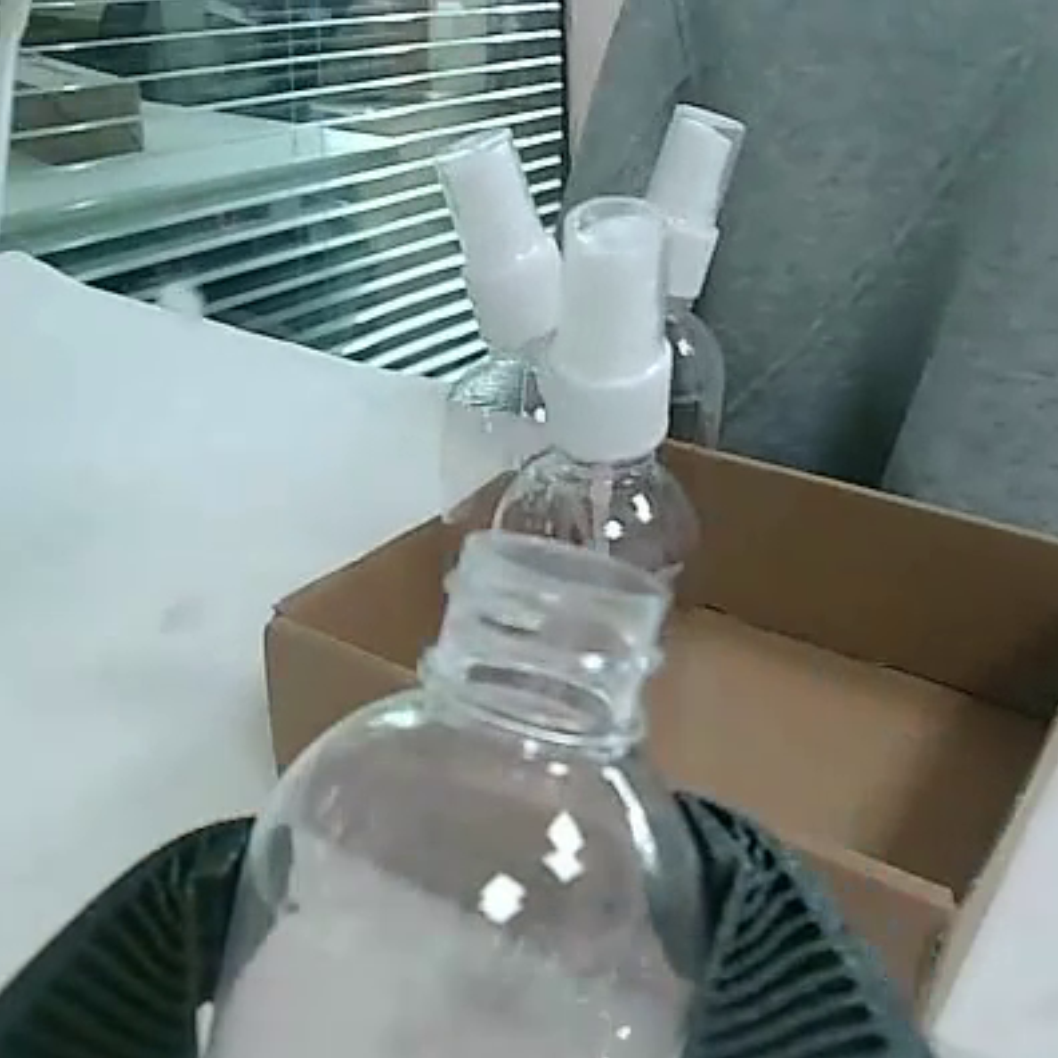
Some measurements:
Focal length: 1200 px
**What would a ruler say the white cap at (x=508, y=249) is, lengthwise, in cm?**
Around 4.3 centimeters long.

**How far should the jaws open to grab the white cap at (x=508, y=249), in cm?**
Probably around 1.7 centimeters.

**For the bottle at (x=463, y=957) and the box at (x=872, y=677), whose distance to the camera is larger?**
I'd go with the box.

